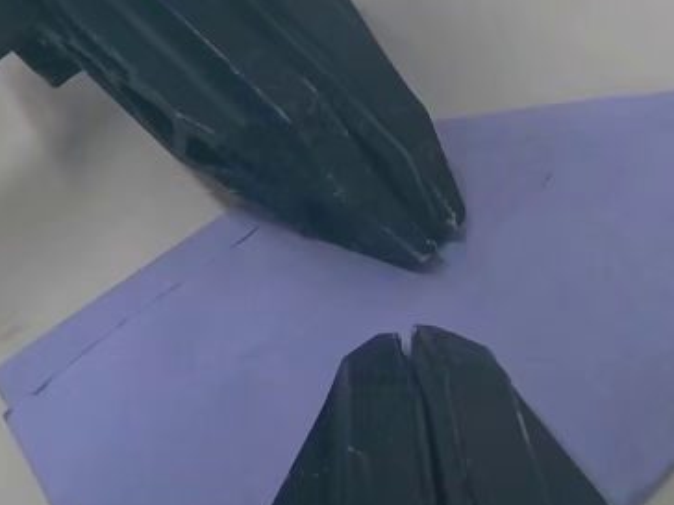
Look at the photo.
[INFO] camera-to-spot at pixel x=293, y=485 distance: 6.9 cm
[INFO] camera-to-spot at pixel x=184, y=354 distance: 11.3 cm
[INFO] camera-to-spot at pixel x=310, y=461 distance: 7.2 cm
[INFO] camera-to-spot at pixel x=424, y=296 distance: 11.0 cm
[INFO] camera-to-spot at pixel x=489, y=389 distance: 7.9 cm
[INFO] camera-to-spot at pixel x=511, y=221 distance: 11.3 cm
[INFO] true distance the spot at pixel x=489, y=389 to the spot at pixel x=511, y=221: 4.1 cm
